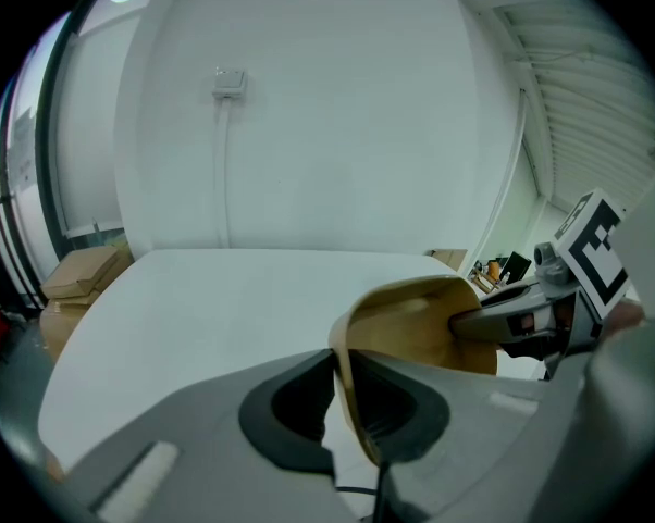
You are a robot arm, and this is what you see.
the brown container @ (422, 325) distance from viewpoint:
6 inches.
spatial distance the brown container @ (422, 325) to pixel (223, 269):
18 inches.
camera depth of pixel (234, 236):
20 inches.
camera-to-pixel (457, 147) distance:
24 inches.
